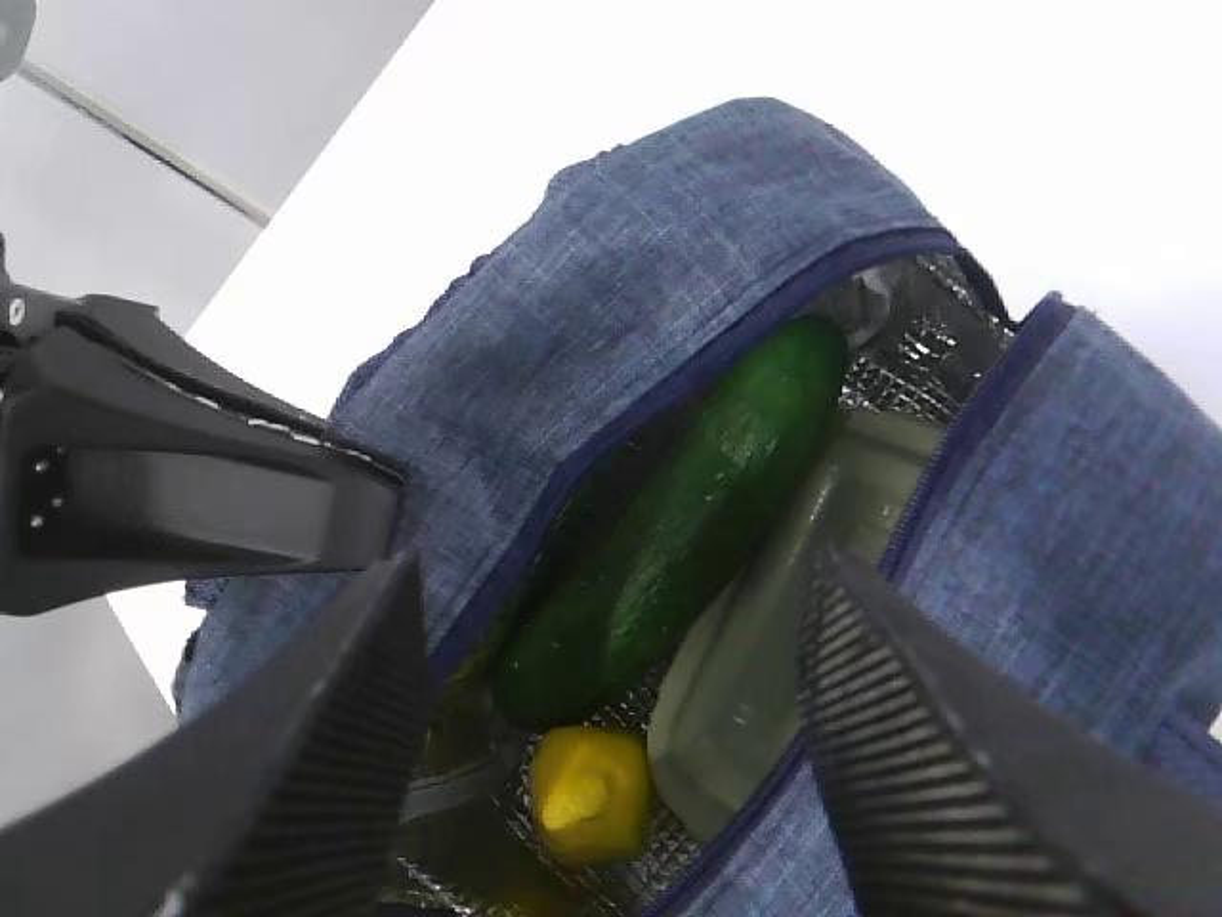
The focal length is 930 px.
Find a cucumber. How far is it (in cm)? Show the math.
Position in the image: (669, 526)
Edge pixels: (638, 494), (735, 574)
Size in pixels = sqrt((735 - 638)^2 + (574 - 494)^2) = 126 px
Actual size ≈ 3.0 cm
Depth = focal length * actual size / size in pixels = 930 * 3.0 / 126 = 22.1 cm
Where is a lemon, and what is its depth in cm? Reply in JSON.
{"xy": [577, 788], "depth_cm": 23.6}
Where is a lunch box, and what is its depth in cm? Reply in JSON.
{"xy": [764, 640], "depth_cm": 22.2}
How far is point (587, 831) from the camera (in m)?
0.235
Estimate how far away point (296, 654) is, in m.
0.092
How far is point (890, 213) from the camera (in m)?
0.173
